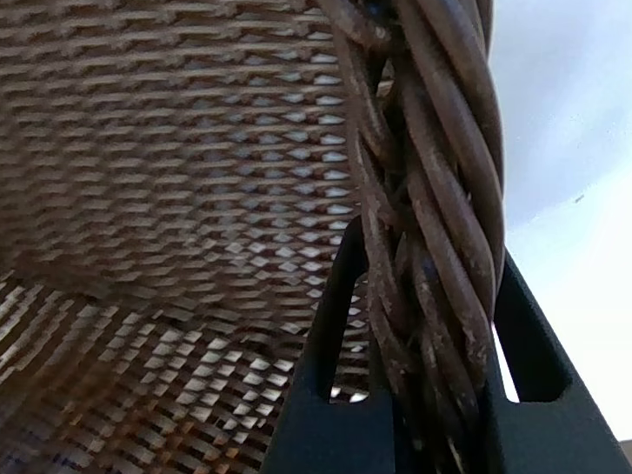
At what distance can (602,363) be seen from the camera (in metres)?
0.27

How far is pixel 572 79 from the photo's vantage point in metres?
0.22

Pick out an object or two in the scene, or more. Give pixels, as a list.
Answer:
- dark basket (109, 151)

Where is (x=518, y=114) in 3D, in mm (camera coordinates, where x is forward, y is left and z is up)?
(232, -86, 52)

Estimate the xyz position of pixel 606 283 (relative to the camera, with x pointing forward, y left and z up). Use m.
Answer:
(0.254, -0.137, -0.022)

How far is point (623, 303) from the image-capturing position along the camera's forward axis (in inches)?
10.05

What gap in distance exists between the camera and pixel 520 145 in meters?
0.24

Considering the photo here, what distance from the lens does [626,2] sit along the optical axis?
201 mm

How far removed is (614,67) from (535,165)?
49 mm

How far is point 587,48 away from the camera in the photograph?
0.697 feet

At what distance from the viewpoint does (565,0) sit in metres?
0.21

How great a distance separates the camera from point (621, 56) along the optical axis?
0.689 ft
